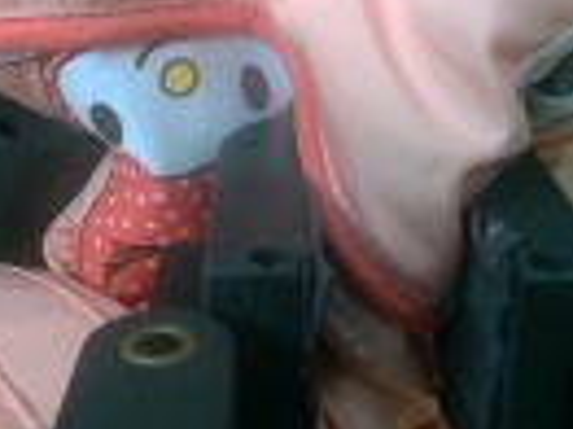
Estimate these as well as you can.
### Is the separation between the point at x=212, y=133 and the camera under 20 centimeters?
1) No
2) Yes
2

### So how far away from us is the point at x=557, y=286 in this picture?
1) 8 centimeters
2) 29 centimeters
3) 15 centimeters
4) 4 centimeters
1

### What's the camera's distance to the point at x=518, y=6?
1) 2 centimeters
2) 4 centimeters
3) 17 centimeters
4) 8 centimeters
4

